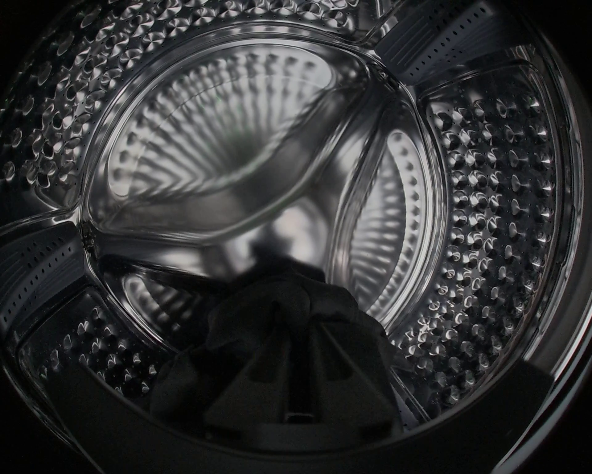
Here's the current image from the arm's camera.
Say the depth of the spot at <441, 275>.
I'd estimate 0.193 m.
